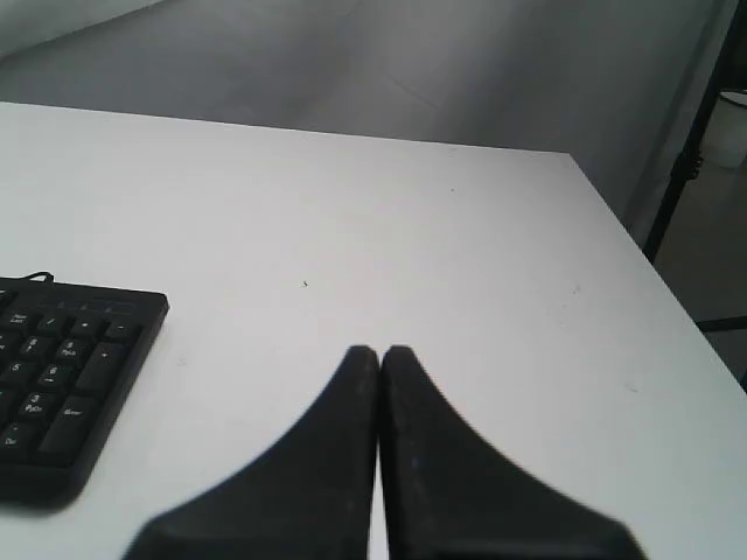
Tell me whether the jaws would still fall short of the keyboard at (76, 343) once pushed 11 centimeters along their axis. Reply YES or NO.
YES
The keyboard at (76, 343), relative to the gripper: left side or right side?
left
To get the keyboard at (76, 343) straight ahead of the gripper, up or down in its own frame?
down
